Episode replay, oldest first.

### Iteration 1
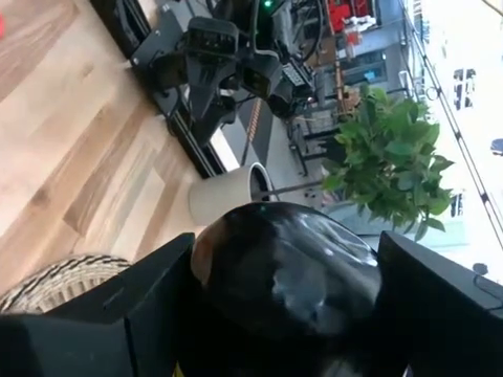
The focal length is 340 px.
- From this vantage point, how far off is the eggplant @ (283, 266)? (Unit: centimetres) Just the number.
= 7.8

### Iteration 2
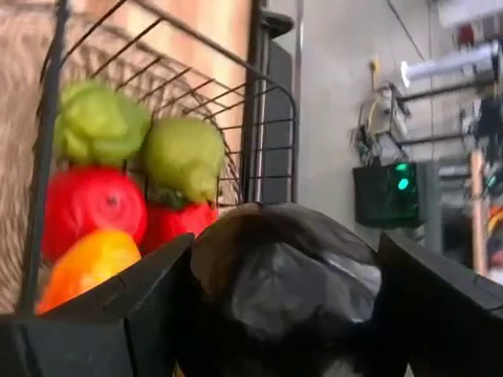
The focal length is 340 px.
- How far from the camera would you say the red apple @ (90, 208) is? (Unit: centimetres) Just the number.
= 23.3

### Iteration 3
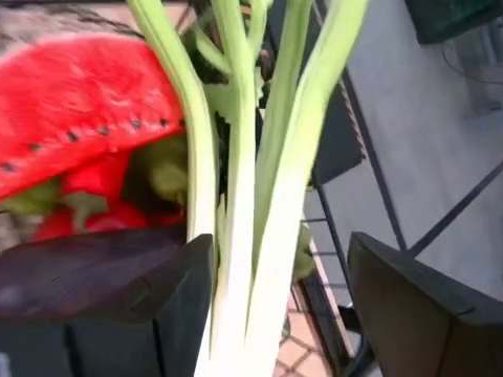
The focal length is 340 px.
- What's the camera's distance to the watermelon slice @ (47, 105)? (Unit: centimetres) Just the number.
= 17.1
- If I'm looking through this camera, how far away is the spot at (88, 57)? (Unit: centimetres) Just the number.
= 17.7

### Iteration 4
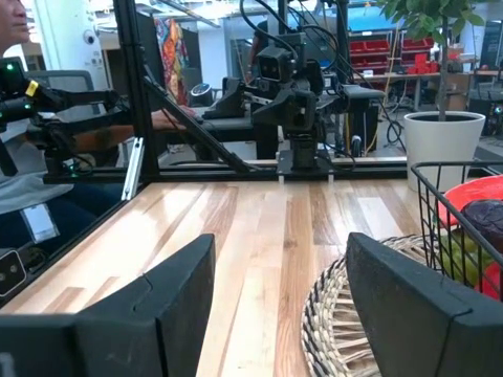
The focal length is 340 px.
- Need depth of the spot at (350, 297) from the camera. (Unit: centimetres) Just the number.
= 34.4
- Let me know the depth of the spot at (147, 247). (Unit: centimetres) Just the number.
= 47.6
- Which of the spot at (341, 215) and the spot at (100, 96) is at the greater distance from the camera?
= spot at (100, 96)
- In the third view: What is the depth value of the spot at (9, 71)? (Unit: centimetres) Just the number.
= 16.6
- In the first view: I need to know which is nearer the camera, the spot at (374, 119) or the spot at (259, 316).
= spot at (259, 316)
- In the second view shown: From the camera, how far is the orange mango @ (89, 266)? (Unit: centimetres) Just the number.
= 20.5
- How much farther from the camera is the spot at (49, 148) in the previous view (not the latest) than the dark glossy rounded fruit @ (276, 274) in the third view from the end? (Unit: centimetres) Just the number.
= 9.8
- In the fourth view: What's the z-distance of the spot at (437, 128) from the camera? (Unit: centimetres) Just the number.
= 59.3
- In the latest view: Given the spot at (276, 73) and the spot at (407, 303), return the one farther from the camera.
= spot at (276, 73)
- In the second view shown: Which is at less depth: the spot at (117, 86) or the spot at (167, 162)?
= spot at (167, 162)
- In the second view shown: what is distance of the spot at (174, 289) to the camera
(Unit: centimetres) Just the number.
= 8.2
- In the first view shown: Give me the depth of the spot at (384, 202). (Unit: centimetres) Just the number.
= 51.0
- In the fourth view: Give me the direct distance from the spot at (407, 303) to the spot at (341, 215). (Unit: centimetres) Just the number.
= 48.7
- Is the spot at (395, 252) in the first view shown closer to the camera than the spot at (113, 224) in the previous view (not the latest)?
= yes
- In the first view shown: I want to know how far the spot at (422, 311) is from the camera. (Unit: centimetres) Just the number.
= 7.8
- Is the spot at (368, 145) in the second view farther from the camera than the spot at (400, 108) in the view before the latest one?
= yes
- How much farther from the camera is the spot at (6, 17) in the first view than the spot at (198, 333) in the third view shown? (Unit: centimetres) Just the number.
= 29.7
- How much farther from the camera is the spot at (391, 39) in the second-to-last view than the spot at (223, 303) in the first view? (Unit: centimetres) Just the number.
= 196.1
